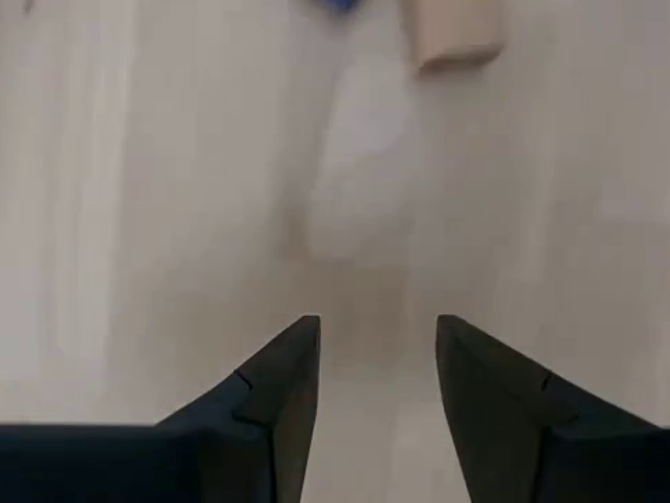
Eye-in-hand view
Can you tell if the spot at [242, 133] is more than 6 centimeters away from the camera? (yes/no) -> Yes.
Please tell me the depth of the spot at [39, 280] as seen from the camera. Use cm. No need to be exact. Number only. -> 14
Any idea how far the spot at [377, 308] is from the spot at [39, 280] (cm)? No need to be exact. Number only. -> 11
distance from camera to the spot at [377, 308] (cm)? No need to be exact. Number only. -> 15
